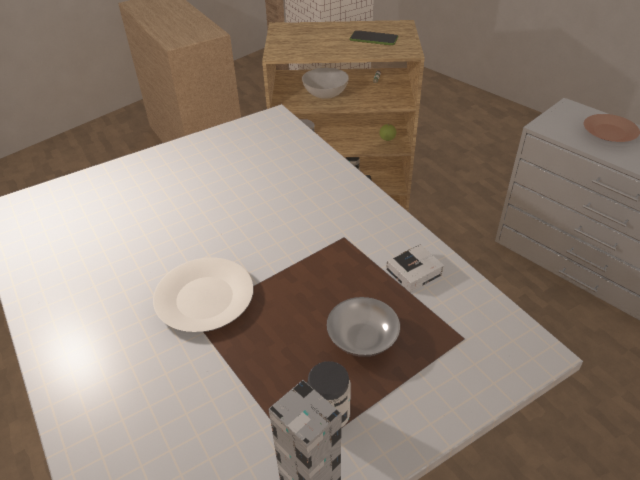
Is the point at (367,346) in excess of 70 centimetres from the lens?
yes
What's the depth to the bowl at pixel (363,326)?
roughly 106.1 centimetres
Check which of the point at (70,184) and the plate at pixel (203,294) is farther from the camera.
the point at (70,184)
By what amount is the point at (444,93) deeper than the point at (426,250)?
roughly 234.3 centimetres
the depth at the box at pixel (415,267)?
roughly 113.9 centimetres
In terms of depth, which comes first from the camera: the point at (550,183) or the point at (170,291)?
the point at (170,291)
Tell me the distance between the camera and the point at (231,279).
roughly 115.1 centimetres
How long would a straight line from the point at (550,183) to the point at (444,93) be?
roughly 151.8 centimetres
